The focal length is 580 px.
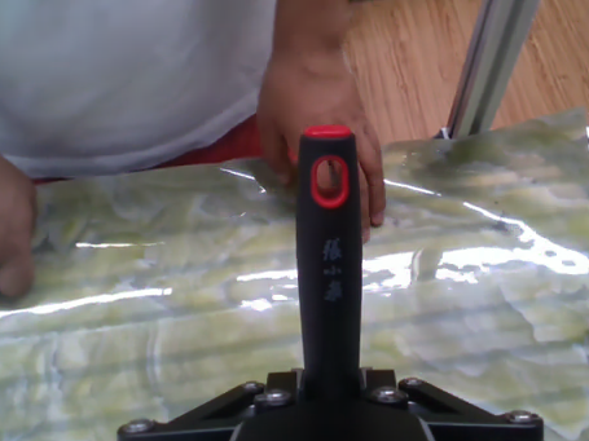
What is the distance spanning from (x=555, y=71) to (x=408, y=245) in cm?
147.3

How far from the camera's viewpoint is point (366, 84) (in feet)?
5.945

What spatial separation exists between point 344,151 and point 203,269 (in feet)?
1.358

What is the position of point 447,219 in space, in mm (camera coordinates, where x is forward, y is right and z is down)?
(541, 144, -1)

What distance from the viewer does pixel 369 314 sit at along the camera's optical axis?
19.72 inches

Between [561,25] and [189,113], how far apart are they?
1.668 metres

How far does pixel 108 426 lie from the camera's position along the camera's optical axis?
1.543 ft

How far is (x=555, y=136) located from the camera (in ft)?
1.685

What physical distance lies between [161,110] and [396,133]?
1.245m

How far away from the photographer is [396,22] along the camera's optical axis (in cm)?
193.5

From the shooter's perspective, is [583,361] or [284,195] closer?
[583,361]

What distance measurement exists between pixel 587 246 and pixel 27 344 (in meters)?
0.493

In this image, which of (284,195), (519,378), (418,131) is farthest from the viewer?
(418,131)

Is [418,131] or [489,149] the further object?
[418,131]

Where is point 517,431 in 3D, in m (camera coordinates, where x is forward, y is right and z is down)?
(0.128, 0.050, 0.047)

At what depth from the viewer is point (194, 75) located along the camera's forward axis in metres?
0.552

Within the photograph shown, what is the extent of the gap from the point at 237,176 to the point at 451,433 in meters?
0.463

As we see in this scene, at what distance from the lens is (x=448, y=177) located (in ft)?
1.825

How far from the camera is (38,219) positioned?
22.19 inches

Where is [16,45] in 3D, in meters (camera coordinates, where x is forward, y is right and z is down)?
(0.454, -0.205, -0.130)

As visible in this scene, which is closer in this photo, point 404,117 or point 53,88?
point 53,88

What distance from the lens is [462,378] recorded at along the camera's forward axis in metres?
0.469

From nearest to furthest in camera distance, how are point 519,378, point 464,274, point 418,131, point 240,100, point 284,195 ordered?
point 519,378 < point 464,274 < point 284,195 < point 240,100 < point 418,131
